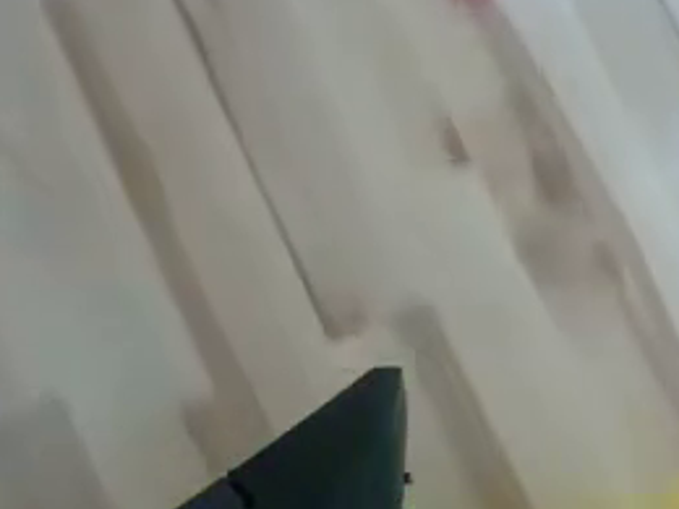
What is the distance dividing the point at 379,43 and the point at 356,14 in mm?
15

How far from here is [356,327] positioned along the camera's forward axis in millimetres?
321

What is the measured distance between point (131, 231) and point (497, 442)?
154mm

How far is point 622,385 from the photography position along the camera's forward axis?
344mm

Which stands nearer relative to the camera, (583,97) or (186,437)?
(186,437)

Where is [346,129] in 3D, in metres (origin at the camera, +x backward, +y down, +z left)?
(-0.342, -0.049, -0.004)

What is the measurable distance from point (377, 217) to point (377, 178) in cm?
1.6

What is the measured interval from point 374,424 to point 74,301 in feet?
0.751

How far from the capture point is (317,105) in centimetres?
34.2

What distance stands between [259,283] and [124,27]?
10.6 centimetres

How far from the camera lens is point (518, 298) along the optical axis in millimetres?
342

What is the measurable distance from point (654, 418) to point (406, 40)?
0.629 feet

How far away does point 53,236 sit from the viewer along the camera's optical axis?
0.993 ft

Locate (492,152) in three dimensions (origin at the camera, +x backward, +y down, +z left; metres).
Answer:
(-0.358, -0.043, -0.065)

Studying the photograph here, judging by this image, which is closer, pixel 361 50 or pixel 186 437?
pixel 186 437

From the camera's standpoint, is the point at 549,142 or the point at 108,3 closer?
the point at 108,3

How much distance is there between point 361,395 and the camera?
97mm

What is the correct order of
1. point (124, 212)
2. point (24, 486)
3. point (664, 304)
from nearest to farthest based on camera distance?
point (24, 486)
point (124, 212)
point (664, 304)

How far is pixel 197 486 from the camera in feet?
0.958

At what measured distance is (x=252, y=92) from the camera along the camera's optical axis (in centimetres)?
33.6

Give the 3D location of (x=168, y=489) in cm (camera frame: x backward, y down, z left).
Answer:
(-28.9, 7.6, 5.4)

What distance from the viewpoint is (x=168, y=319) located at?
0.304m

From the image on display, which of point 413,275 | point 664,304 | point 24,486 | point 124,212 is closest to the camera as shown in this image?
point 24,486
